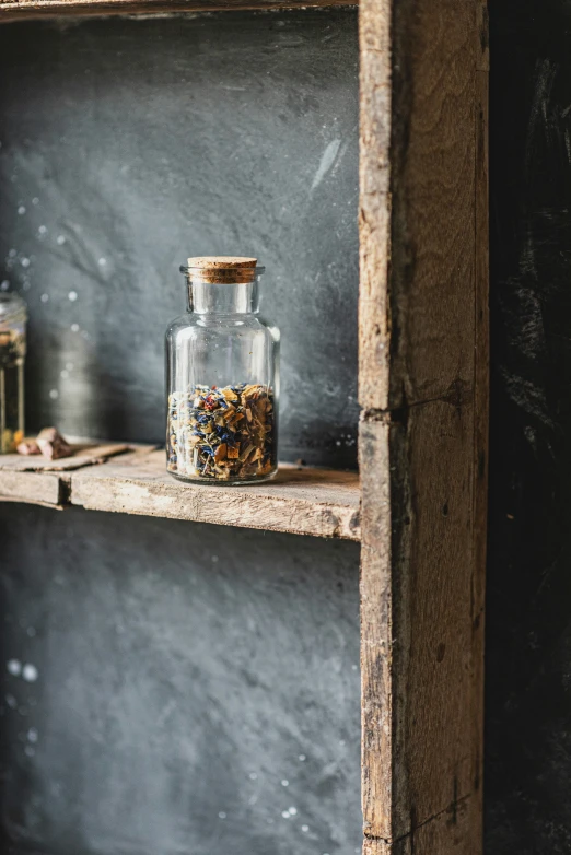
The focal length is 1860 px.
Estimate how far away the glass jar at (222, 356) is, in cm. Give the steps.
Endpoints: (222, 256), (222, 484)
Real size ≈ 14.8 cm
Apparent size = 484 − 256 = 228 px
Depth = focal length × real size / apparent size = 1860 × 14.8 / 228 = 120.7 cm
